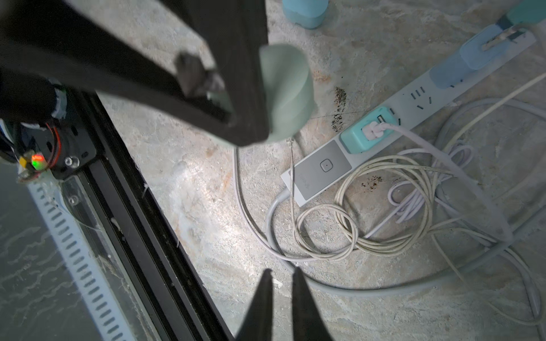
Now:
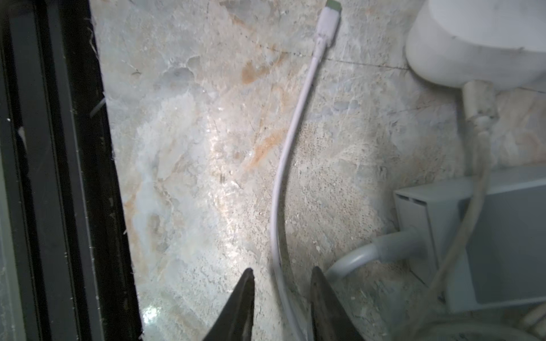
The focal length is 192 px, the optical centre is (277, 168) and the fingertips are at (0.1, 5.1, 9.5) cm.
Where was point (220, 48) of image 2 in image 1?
[194, 147]
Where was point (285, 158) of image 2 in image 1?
[236, 180]
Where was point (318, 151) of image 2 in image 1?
[248, 172]
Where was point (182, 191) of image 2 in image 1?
[199, 213]
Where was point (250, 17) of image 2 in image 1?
[201, 130]
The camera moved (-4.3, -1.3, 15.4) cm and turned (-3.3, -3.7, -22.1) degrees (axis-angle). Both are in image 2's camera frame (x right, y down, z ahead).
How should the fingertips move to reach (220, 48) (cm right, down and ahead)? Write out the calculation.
Same point in image 1: (194, 147)
Lens distortion: small, but non-square pixels can throw off triangulation
Depth by eye ≈ 11.8 cm
Right of the camera ≈ -3.5 cm
Down from the camera ≈ -6.9 cm
Offset = (right, down, depth) - fingertips = (-3.5, -6.9, 11.8) - (0.1, 5.1, 9.5) = (-3.6, -12.0, 2.3) cm
Between the fingers? no
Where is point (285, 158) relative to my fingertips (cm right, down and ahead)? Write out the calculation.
Same point in image 1: (236, 180)
Lens distortion: small
With the camera's turn undone = (236, 180) rotated by (3.3, 3.7, 22.1) degrees = (249, 155)
Parallax in x = 249 - 285 = -36 px
Pixels from centre = 249 - 277 = -28 px
Depth = (focal length * move right - pixels from centre * move ahead) / parallax = (192 * (-4.3) - (-28) * 15.4) / (-36) = (-825.6 - (-431.2)) / (-36) = -394.4 / (-36) = 11.0 cm
Right of the camera = (x - centre x) * depth / focal length = (285 - 277) * 11.0 / 192 = 0.5 cm
Down from the camera = (y - centre y) * depth / focal length = (158 - 168) * 11.0 / 192 = -0.6 cm
Offset = (right, down, depth) - fingertips = (0.5, -0.6, 11.0) - (0.1, 5.1, 9.5) = (0.4, -5.7, 1.5) cm
Between the fingers? no
